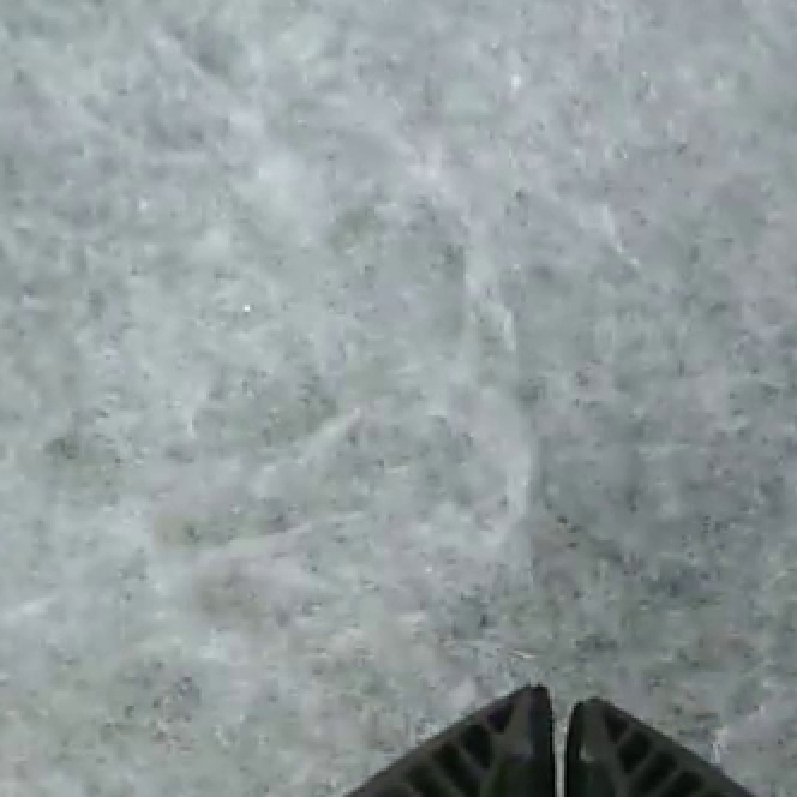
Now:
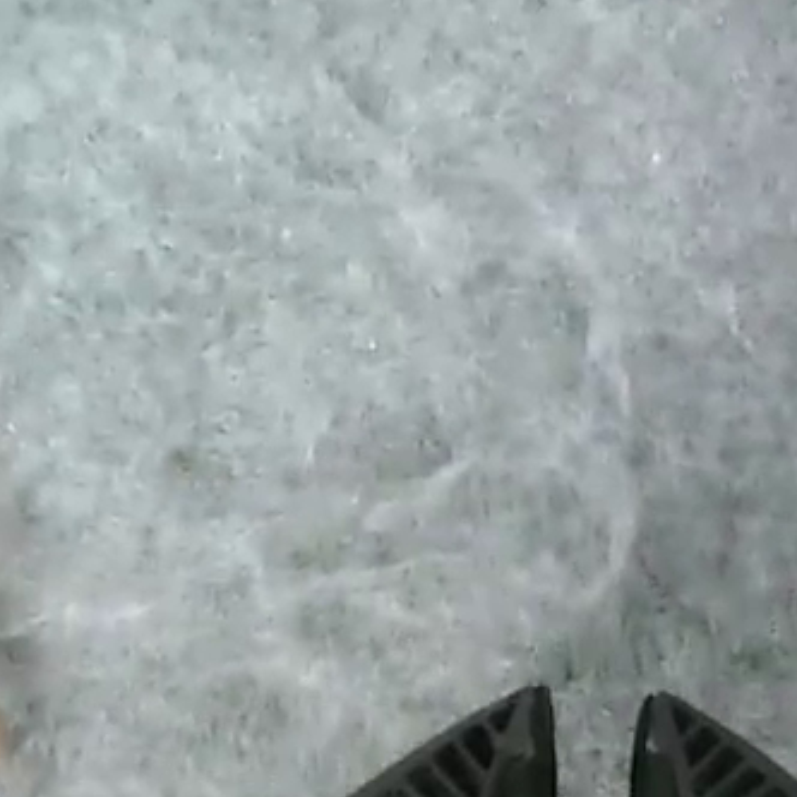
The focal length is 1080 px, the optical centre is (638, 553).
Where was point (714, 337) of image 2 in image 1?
[598, 262]
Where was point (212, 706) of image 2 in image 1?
[124, 693]
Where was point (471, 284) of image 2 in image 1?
[337, 235]
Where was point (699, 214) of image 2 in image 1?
[570, 135]
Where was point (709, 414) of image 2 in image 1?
[601, 342]
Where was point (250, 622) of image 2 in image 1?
[153, 604]
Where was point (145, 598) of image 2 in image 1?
[44, 593]
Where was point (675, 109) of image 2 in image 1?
[533, 24]
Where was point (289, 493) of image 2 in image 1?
[176, 469]
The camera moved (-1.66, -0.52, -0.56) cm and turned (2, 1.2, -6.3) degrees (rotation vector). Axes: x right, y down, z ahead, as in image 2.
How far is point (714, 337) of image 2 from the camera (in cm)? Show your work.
Same point in image 1: (598, 262)
Lens distortion: small
With the camera's turn undone = (598, 262) rotated by (-2, -1.2, 6.3) degrees = (606, 298)
Shift in x = 606 - 714 = -108 px
Pixels from centre = 606 - 638 = -32 px
Depth = (focal length * move right - pixels from centre * move ahead) / shift = (1080 * (-1.66) - (-32) * (-0.56)) / (-108) = (-1792.8 - 17.92) / (-108) = -1810.72 / (-108) = 16.8 cm
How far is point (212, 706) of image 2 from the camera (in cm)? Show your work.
Same point in image 1: (124, 693)
Lens distortion: small
With the camera's turn undone = (124, 693) rotated by (-2, -1.2, 6.3) degrees = (79, 674)
Shift in x = 79 - 212 = -133 px
Pixels from centre = 79 - 638 = -559 px
Depth = (focal length * move right - pixels from centre * move ahead) / shift = (1080 * (-1.66) - (-559) * (-0.56)) / (-133) = (-1792.8 - 313.04) / (-133) = -2105.84 / (-133) = 15.8 cm
